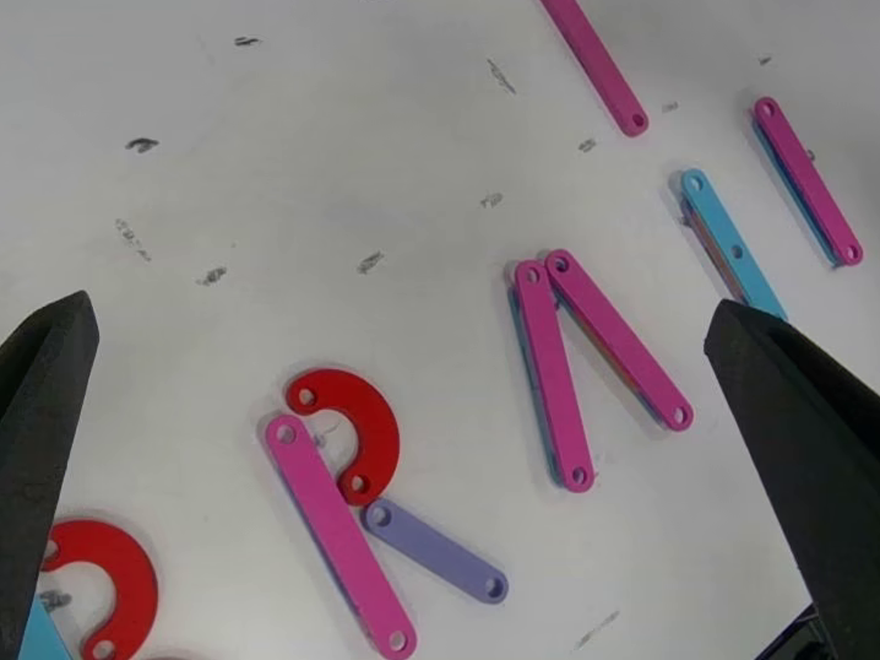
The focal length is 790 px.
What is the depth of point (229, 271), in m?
0.402
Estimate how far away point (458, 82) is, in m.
0.472
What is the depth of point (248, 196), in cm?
41.3
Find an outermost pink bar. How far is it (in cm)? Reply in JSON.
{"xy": [807, 183], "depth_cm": 53.5}
